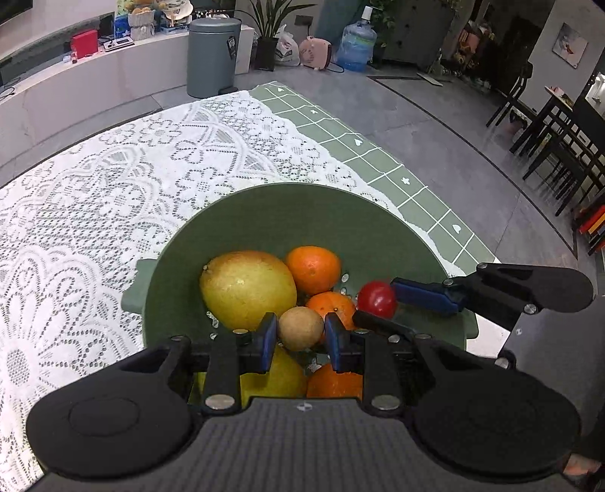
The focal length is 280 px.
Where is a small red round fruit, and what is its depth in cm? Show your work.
Position in the image: (377, 299)
Edges: (358, 291), (397, 304)
Apparent size = sqrt((397 - 358)**2 + (304 - 291)**2) = 41 px
True size ~ 2.9 cm
Distance = focal length * true size / apparent size = 280 * 2.9 / 41 = 19.8 cm
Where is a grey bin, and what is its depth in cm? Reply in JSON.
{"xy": [214, 57], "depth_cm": 102.8}
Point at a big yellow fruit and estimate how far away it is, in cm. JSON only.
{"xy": [248, 290], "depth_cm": 17.3}
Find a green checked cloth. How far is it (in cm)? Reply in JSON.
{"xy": [397, 174], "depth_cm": 38.8}
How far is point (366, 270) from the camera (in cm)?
23.8
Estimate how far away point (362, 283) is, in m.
0.245
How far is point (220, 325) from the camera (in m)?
0.212
